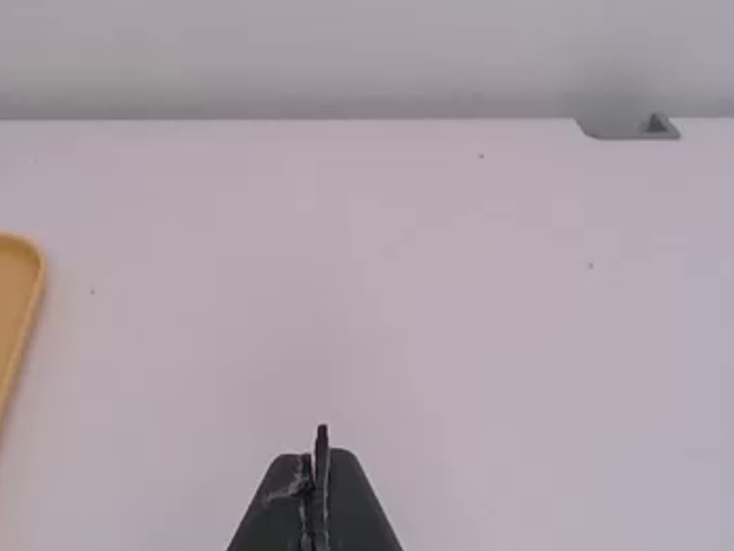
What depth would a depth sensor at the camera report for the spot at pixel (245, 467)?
About 33 centimetres.

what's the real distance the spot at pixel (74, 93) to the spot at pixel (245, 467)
About 34 centimetres.

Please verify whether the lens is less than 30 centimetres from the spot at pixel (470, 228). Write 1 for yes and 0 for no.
0

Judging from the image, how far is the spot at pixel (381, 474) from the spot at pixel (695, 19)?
About 42 centimetres.

